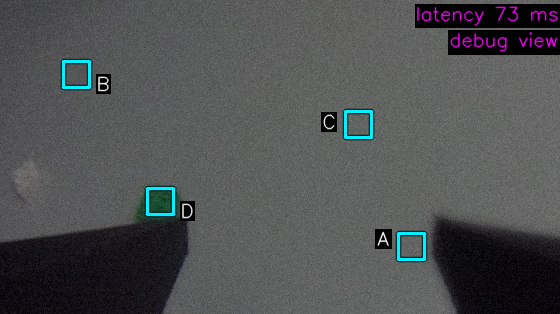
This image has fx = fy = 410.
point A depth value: 31.1 cm.
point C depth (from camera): 39.9 cm.
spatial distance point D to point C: 20.2 cm.
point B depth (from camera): 50.8 cm.
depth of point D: 34.1 cm.
